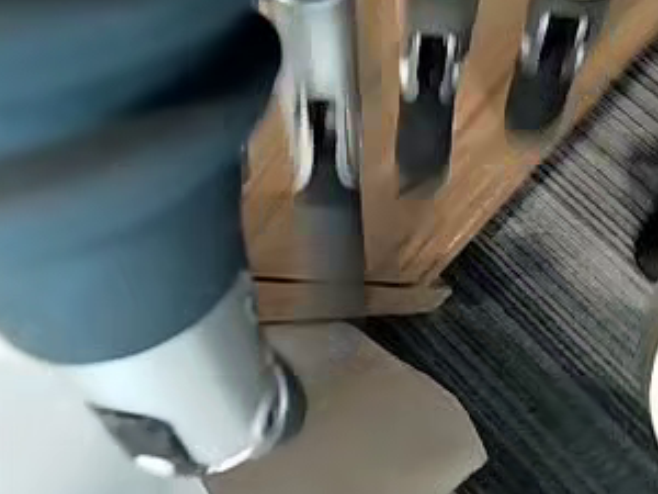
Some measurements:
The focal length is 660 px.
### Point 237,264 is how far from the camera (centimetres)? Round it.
8 centimetres

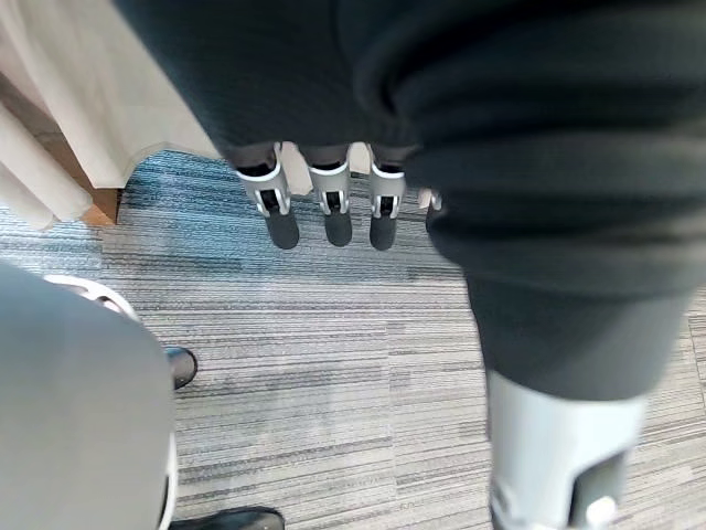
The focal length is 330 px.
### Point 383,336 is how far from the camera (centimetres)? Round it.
57 centimetres

